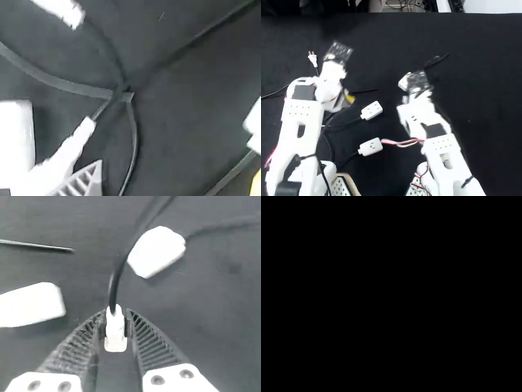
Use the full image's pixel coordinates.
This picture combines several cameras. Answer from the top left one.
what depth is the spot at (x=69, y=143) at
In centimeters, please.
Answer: 20.2 centimeters
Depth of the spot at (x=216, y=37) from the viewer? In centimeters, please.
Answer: 21.2 centimeters
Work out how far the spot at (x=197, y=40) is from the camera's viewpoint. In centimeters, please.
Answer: 21.3 centimeters
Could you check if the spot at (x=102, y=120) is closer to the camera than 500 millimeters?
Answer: Yep
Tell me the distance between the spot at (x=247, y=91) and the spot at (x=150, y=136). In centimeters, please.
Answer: 6.4 centimeters
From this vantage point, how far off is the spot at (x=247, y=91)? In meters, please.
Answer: 0.209 meters
